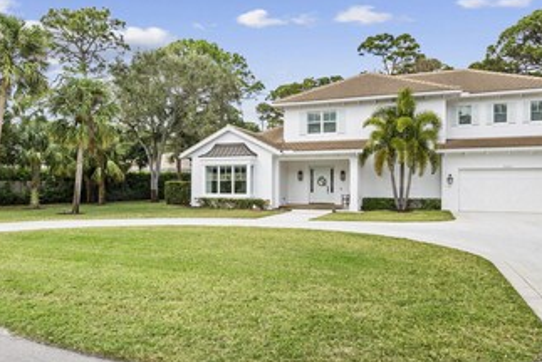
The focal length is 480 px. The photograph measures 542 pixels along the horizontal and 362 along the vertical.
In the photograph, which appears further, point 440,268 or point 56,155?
point 56,155

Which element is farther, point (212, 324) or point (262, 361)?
point (212, 324)

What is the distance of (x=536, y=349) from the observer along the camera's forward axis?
16.2 ft

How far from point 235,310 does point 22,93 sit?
56.2 feet

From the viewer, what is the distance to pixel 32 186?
25834 millimetres

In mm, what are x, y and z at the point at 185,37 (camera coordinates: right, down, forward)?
(-7499, -12315, 41056)

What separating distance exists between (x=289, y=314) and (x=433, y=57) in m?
39.2

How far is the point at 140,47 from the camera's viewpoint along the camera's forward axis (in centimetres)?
3226

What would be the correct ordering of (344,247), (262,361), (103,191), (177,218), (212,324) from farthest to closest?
(103,191)
(177,218)
(344,247)
(212,324)
(262,361)

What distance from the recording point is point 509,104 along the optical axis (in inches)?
923

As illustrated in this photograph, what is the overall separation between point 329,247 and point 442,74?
1969 centimetres

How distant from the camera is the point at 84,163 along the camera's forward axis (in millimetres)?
27357

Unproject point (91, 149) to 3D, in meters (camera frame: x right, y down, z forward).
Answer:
(-8.85, -1.51, 22.90)

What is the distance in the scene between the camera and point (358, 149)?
898 inches

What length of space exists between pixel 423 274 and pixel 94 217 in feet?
48.6

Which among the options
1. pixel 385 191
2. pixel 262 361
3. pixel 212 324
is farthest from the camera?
pixel 385 191

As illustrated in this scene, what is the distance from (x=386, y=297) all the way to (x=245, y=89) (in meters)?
36.1

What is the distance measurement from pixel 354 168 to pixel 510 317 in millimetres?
17153

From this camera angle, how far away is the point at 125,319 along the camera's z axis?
532 cm

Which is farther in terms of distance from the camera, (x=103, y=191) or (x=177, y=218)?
(x=103, y=191)

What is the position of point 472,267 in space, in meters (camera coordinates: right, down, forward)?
(3.62, 1.58, 8.99)

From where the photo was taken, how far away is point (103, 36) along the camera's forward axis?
112 feet

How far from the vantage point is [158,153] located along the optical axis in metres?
32.4
